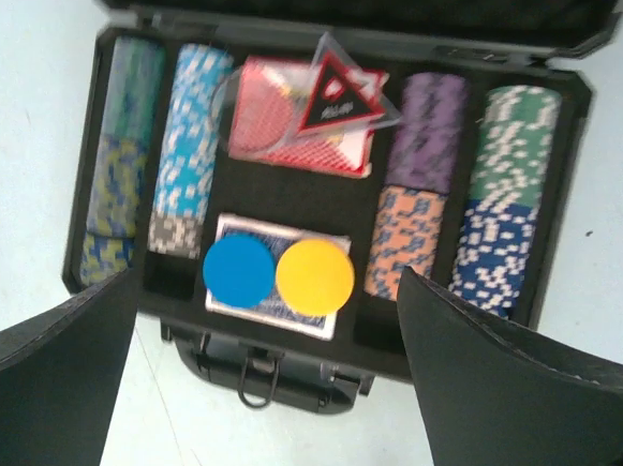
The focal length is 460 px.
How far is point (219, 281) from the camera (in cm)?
31.4
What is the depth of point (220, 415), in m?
0.39
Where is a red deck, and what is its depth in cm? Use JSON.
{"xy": [273, 132], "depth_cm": 30.3}
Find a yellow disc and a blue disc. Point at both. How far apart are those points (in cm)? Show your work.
Yellow disc: at (315, 276), depth ≈ 29.8 cm
Blue disc: at (239, 272), depth ≈ 31.0 cm
Gap across the image ≈ 5.0 cm
Depth gap = 31.0 − 29.8 = 1.2 cm
Total distance = √(gap across the image² + depth gap²) = √(5.0² + 1.2²) = 5.1 cm
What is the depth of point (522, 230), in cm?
26.4
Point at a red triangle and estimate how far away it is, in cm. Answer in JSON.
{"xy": [338, 98], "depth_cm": 28.4}
